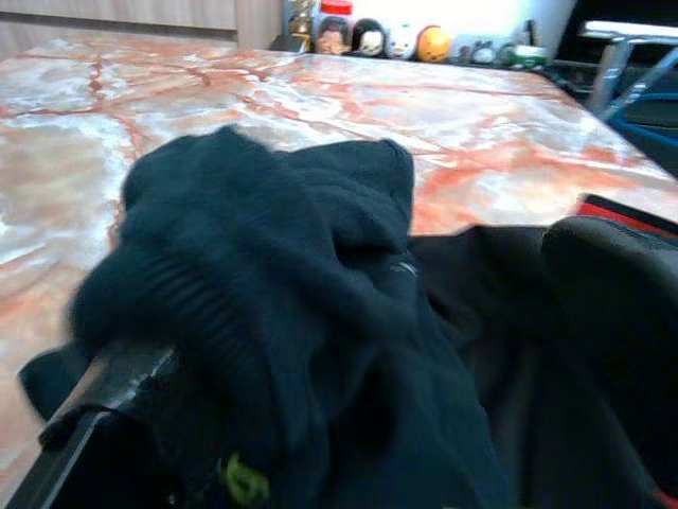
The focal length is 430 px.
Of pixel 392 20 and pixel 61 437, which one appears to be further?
pixel 392 20

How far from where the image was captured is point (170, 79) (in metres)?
0.584

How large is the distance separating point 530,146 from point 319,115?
0.789ft

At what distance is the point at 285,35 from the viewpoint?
124.8 centimetres

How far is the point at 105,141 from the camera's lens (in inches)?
16.21

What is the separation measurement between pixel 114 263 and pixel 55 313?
0.213 meters

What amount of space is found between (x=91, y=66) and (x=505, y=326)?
0.663 m

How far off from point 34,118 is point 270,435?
0.517 m

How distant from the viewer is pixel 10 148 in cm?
38.7

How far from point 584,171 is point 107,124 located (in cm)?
49.2

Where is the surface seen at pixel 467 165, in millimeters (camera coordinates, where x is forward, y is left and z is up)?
(415, -126, 81)

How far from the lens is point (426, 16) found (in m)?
1.340

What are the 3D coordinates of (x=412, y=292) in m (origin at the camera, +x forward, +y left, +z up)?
(0.107, -0.018, -0.011)

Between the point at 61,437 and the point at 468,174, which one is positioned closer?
the point at 61,437

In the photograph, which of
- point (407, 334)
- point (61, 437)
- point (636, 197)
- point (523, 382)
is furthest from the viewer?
point (636, 197)

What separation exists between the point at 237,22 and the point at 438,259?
82.9 centimetres

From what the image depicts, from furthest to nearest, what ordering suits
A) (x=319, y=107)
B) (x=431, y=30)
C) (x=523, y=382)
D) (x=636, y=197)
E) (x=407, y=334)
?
(x=431, y=30) > (x=319, y=107) > (x=636, y=197) > (x=523, y=382) > (x=407, y=334)

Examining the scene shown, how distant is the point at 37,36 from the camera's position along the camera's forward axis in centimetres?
90.2

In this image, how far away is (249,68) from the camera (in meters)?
0.646

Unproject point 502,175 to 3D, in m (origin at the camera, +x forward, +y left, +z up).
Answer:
(0.406, -0.156, 0.070)

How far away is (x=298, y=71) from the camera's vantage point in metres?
0.651

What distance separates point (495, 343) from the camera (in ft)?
0.627

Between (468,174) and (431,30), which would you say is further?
(431,30)
